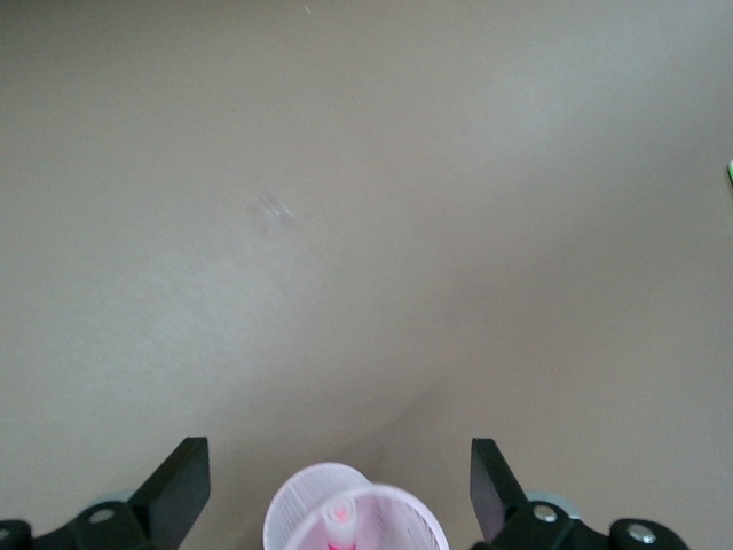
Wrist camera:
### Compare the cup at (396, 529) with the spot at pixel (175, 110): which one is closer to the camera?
cup at (396, 529)

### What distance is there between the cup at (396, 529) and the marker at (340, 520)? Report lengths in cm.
3.1

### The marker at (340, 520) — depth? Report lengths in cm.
23.8

